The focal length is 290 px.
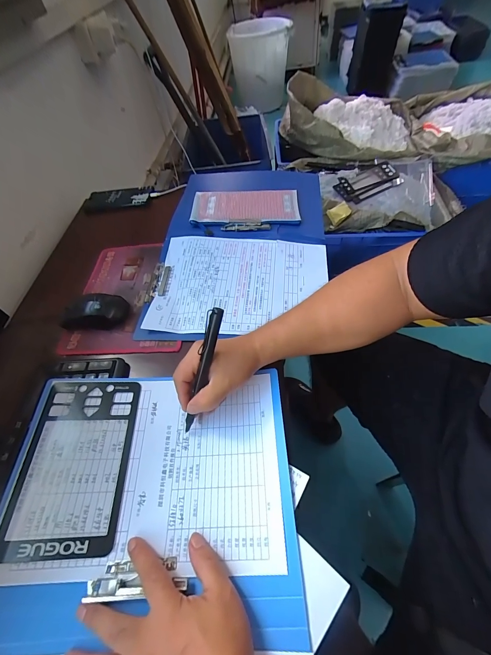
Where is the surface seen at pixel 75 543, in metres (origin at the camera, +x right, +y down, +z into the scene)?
(-0.176, 0.222, 0.299)

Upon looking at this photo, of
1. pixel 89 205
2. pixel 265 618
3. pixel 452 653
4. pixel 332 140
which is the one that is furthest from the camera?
pixel 332 140

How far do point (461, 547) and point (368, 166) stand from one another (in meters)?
1.23

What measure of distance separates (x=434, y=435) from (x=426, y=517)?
0.10 m

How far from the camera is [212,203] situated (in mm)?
612

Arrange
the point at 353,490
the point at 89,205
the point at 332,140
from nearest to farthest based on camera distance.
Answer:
the point at 89,205
the point at 353,490
the point at 332,140

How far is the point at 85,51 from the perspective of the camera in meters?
0.80

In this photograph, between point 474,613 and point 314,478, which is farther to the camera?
point 314,478

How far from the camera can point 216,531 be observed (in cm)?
30.6

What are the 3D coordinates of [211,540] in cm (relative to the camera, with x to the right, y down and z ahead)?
(-3.5, 22.1, 30.2)

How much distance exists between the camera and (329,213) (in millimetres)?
1021

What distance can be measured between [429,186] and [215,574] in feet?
4.24

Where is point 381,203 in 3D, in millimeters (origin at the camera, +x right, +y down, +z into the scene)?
(481, -436, 1023)

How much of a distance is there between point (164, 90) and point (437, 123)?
4.192 feet

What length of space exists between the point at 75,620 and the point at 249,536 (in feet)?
0.57

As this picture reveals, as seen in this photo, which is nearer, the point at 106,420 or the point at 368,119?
the point at 106,420

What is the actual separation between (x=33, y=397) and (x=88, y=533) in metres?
0.20

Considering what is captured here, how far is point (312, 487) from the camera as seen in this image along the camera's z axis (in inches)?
33.68

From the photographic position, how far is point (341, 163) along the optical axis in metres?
1.18

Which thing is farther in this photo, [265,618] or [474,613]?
[474,613]

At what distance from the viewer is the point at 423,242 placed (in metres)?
0.32

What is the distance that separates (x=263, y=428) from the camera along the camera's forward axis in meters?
0.36

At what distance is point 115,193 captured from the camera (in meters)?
0.72
